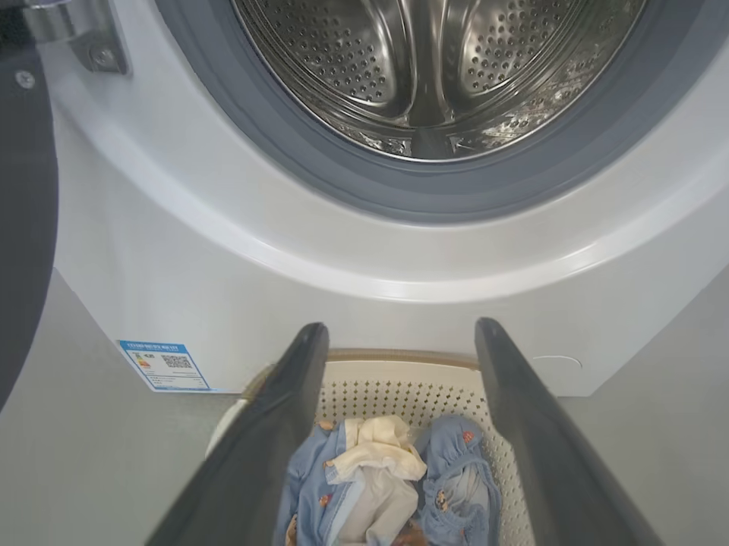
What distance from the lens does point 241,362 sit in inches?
16.56

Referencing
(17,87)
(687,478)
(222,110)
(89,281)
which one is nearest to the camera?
(17,87)

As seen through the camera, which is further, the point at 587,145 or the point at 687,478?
the point at 687,478

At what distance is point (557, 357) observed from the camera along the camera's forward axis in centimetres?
41.5

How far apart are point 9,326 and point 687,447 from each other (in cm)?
69.4

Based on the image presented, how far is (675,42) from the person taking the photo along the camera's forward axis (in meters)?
0.190

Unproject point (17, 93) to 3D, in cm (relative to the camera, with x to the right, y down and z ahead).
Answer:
(-14.8, -7.7, 16.8)

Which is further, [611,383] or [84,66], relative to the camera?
[611,383]

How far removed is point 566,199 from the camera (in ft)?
0.892

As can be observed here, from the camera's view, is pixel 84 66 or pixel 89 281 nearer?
pixel 84 66

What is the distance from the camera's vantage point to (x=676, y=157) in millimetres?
236

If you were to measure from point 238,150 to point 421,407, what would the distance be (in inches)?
13.04

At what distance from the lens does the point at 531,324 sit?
14.38 inches

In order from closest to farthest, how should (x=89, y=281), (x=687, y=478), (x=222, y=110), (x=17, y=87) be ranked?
(x=17, y=87) < (x=222, y=110) < (x=89, y=281) < (x=687, y=478)

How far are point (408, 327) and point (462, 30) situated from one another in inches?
14.71

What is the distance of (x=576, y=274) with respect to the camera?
0.307 metres

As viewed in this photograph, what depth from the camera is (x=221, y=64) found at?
21.0 cm

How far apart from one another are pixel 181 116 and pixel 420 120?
0.372 metres

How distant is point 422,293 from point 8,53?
0.950ft

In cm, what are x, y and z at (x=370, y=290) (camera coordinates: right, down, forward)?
(0.6, 1.5, 33.6)

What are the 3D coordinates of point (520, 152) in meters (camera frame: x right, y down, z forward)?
(0.119, -0.092, 0.273)

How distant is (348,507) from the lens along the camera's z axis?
339 millimetres

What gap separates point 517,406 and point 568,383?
0.478m
